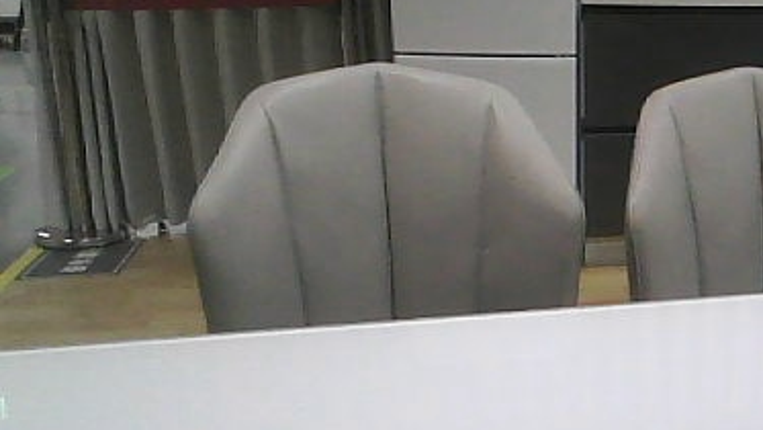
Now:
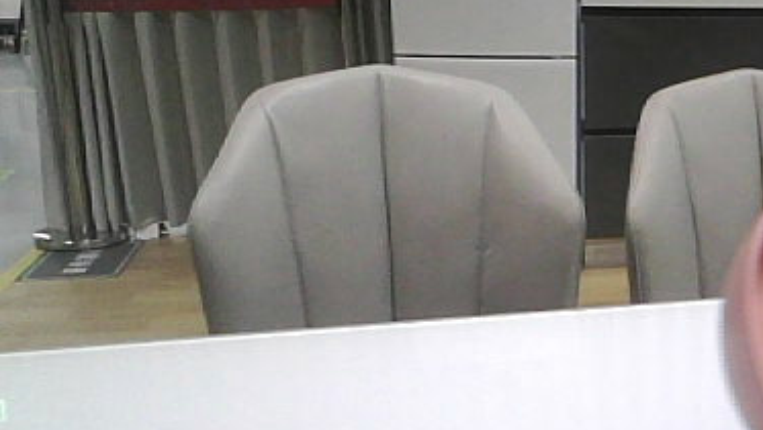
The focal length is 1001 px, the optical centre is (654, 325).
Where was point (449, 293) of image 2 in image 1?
[448, 292]
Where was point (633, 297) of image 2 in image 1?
[632, 296]
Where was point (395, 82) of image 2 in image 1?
[395, 81]
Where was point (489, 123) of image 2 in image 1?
[489, 122]
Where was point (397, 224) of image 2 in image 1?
[397, 222]
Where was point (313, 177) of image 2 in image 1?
[313, 175]
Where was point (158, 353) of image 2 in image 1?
[157, 351]
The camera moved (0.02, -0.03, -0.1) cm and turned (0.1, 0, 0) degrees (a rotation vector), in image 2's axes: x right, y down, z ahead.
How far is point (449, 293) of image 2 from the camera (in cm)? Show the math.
Same point in image 1: (448, 292)
Lens distortion: small
Corrected for the turn = (448, 292) rotated by (-0.1, 0, 0) degrees = (448, 294)
Disparity in x = 448 − 449 = -1 px, too small to triangulate
Depth by eye ≈ 135.5 cm
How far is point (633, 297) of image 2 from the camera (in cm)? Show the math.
Same point in image 1: (632, 296)
Lens distortion: small
Corrected for the turn = (632, 296) rotated by (-0.1, 0, 0) degrees = (632, 298)
Disparity in x = 632 − 633 = -1 px, too small to triangulate
Depth by eye ≈ 133.9 cm
